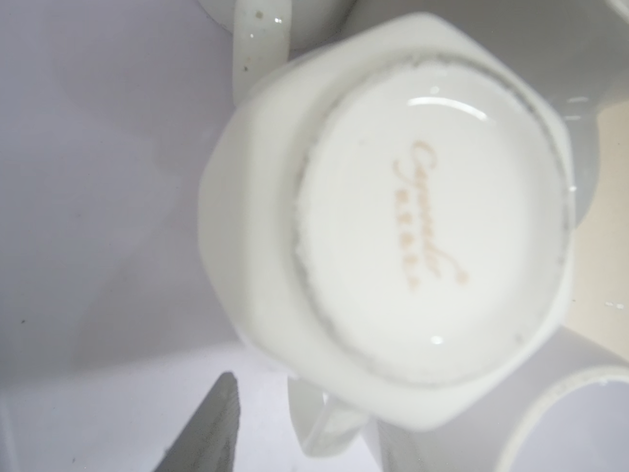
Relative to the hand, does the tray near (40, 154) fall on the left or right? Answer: left
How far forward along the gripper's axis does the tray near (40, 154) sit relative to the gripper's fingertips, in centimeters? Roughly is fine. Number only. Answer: 7
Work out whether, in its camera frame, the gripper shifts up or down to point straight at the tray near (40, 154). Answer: up
